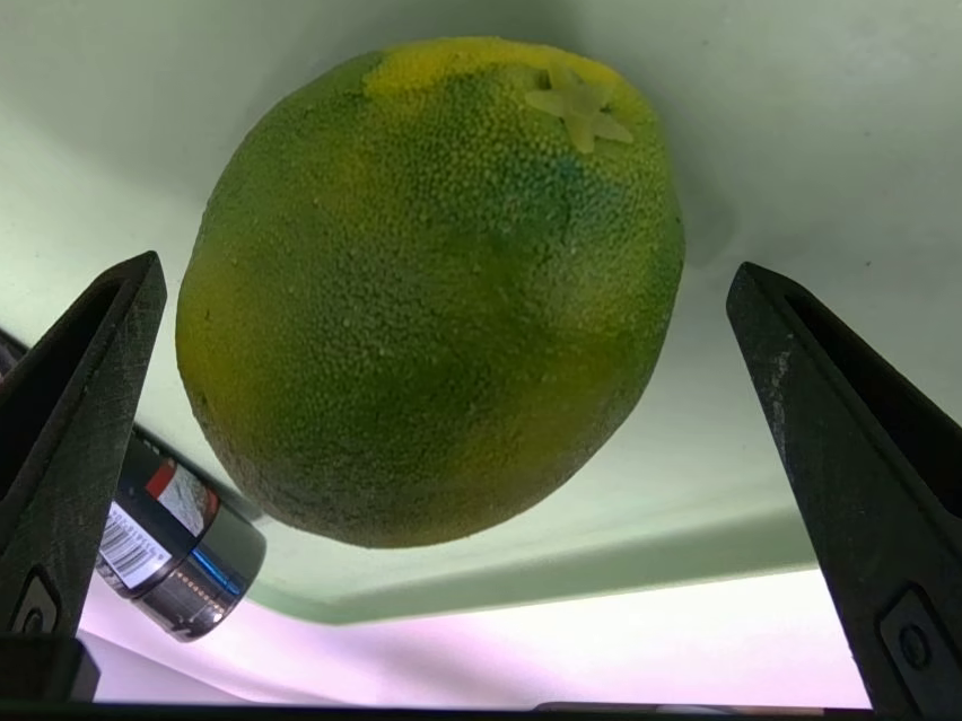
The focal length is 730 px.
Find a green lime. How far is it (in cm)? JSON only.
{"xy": [434, 291], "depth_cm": 7.0}
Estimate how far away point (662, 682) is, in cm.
30.9
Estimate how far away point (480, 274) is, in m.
0.07
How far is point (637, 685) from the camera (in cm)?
32.1
